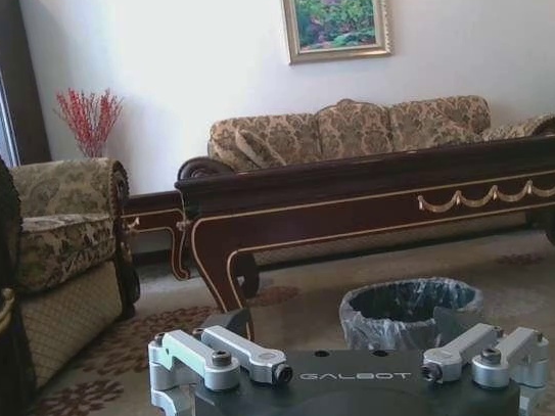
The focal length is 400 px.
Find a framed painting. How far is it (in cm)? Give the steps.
Location: (335, 15)
Edge pixels: (284, 18), (386, 9)
Size in pixels = sqrt((386 - 284)**2 + (18 - 9)**2) = 102 px
Actual size ~ 77.7 cm
Distance = focal length * actual size / size in pixels = 400 * 77.7 / 102 = 304.7 cm
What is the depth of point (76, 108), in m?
2.598
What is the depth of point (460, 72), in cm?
317.0
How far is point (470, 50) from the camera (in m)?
3.166
